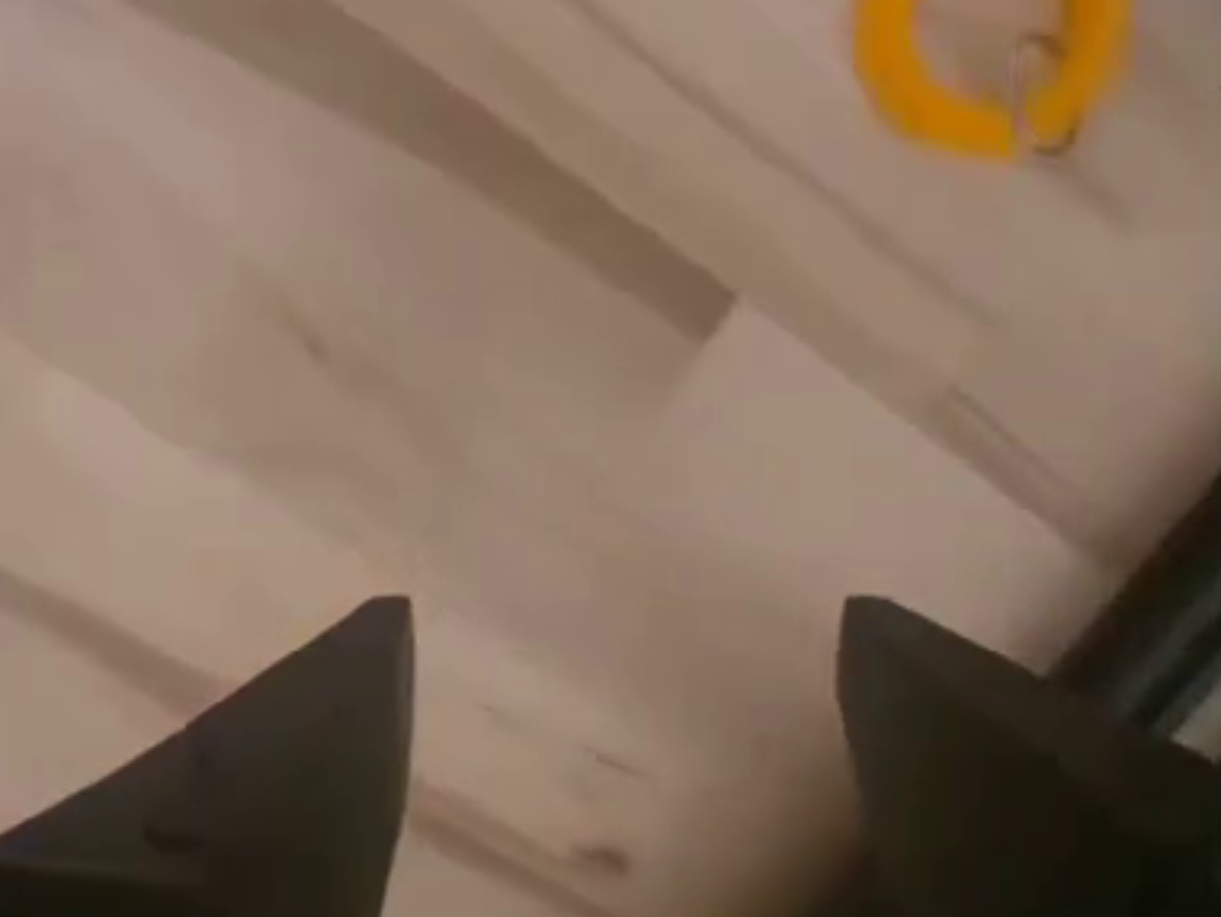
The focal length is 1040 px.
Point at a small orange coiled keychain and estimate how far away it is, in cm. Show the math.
Pixel: (982, 126)
Endpoints: (857, 19), (1129, 19)
Span in pixels = 1129 - 857 = 272 px
Real span: about 5.7 cm
Depth = focal length * real span / span in pixels = 1040 * 5.7 / 272 = 21.8 cm
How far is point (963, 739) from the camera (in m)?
0.08
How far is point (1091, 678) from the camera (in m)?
0.24
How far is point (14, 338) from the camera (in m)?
0.21
